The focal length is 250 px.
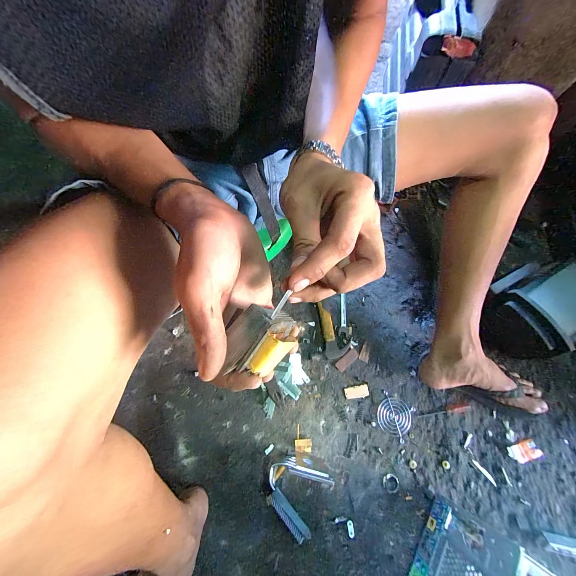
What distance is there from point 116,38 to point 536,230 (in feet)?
2.444

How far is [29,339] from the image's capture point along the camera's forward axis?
0.131 meters

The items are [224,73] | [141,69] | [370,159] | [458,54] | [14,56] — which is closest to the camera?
[14,56]

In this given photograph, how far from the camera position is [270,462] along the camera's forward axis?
1.625 ft

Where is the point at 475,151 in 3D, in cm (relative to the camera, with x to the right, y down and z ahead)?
(31.7, -23.1, 42.4)

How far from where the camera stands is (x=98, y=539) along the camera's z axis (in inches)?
8.02

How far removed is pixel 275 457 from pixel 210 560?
188 mm

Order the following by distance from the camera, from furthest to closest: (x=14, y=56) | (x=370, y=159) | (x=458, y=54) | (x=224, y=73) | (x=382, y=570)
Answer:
(x=458, y=54) > (x=382, y=570) > (x=370, y=159) > (x=224, y=73) > (x=14, y=56)

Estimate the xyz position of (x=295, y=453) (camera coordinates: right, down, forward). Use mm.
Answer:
(16, 331, 500)

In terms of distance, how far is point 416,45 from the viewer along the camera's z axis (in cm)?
54.1

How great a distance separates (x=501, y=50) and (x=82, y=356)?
0.832 m

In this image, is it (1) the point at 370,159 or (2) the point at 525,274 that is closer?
(1) the point at 370,159

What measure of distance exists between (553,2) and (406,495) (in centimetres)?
94.2

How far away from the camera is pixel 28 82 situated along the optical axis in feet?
0.507

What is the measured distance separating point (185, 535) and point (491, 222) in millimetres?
697

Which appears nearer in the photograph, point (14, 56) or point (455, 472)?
point (14, 56)

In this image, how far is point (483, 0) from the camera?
0.542 meters

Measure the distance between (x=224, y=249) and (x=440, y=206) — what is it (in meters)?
0.496

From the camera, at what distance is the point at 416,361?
1.893 feet

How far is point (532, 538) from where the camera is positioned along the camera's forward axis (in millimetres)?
473

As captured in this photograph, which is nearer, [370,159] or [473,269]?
[370,159]

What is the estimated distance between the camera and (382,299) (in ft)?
2.041

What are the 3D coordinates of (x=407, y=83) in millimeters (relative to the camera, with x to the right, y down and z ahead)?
(279, -480, 587)
